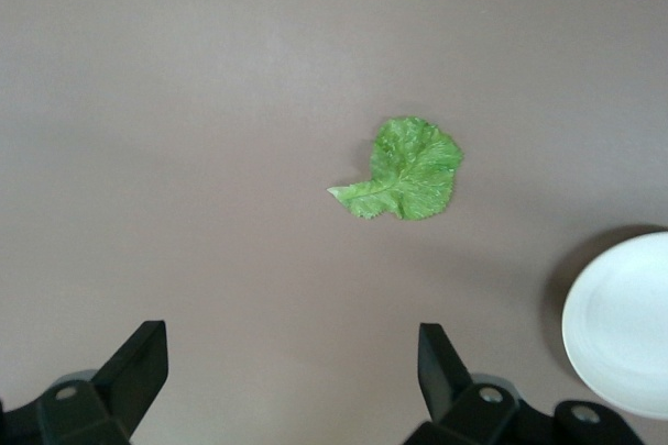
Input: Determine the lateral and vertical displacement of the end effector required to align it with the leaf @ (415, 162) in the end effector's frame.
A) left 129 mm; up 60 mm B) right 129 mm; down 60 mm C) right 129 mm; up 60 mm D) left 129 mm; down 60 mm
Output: C) right 129 mm; up 60 mm
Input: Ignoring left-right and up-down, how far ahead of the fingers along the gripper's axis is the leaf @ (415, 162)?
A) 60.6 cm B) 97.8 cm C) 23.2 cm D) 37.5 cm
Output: D) 37.5 cm
